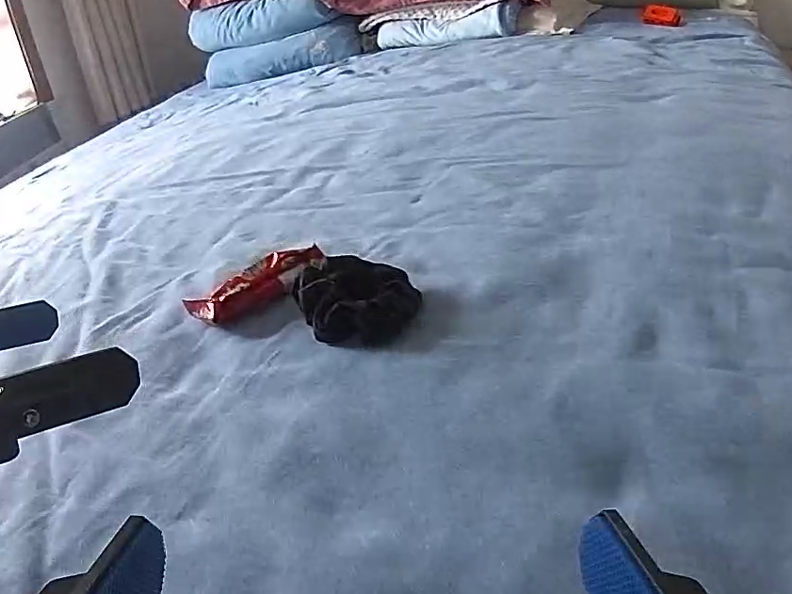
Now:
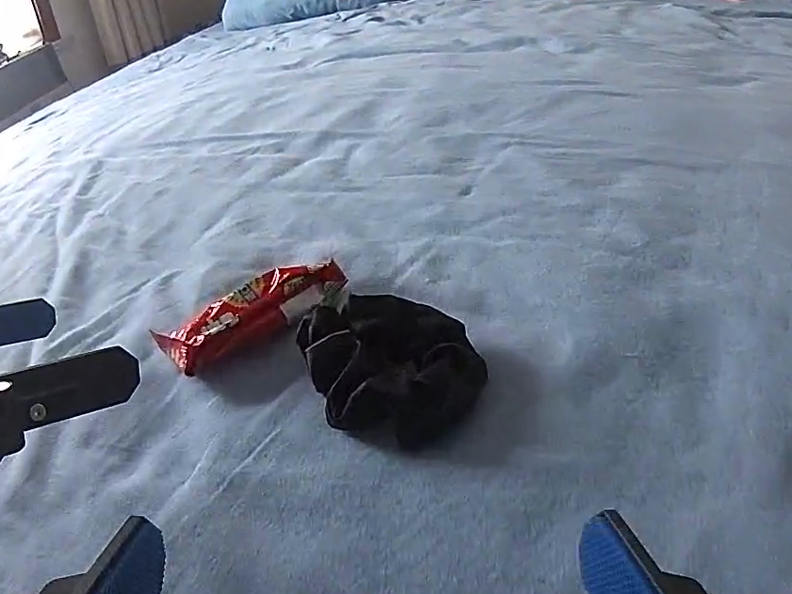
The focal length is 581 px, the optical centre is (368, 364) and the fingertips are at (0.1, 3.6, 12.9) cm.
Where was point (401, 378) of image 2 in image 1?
[361, 303]
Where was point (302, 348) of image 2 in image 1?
[296, 298]
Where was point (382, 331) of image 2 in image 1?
[348, 277]
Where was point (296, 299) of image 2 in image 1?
[289, 272]
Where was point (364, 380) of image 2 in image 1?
[338, 304]
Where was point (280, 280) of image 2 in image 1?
[278, 258]
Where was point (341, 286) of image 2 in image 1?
[321, 262]
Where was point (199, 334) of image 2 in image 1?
[221, 297]
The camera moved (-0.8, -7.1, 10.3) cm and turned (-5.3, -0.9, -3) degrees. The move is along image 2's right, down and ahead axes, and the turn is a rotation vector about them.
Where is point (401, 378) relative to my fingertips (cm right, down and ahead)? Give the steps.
Same point in image 1: (361, 303)
Lens distortion: small
With the camera's turn undone = (361, 303) rotated by (5.3, 0.9, 3) degrees = (375, 248)
Shift in y = 248 − 378 = -130 px
Pixels from centre = 248 − 364 = -116 px
Depth = (focal length × move down − pixels from centre × move ahead) / shift = (581 × (-7.1) − (-116) × 10.3) / (-130) = (-4125.1 − (-1194.8)) / (-130) = -2930.3 / (-130) = 22.5 cm
Right of the camera = (x − centre x) × depth / focal length = (401 − 368) × 22.5 / 581 = 1.3 cm
Down from the camera = (y − centre y) × depth / focal length = (378 − 364) × 22.5 / 581 = 0.5 cm
From the fingertips = (right, down, depth) − fingertips = (1.3, 0.5, 22.5) − (0.1, 3.6, 12.9) = (1.2, -3.1, 9.6) cm
Would closing now pinch that exact spot? no
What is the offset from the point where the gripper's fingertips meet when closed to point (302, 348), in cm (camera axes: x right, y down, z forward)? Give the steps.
Same point in image 1: (296, 298)
Lens distortion: small
With the camera's turn undone = (296, 298) rotated by (5.3, 0.9, 3) degrees = (309, 240)
Shift in y = 240 − 348 = -108 px
Pixels from centre = 240 − 364 = -124 px
Depth = (focal length × move down − pixels from centre × move ahead) / shift = (581 × (-7.1) − (-124) × 10.3) / (-108) = (-4125.1 − (-1277.2)) / (-108) = -2847.9 / (-108) = 26.4 cm
Right of the camera = (x − centre x) × depth / focal length = (302 − 368) × 26.4 / 581 = -3.0 cm
Down from the camera = (y − centre y) × depth / focal length = (348 − 364) × 26.4 / 581 = -0.7 cm
From the fingertips = (right, down, depth) − fingertips = (-3.0, -0.7, 26.4) − (0.1, 3.6, 12.9) = (-3.1, -4.3, 13.5) cm
Would closing now pinch that exact spot? no
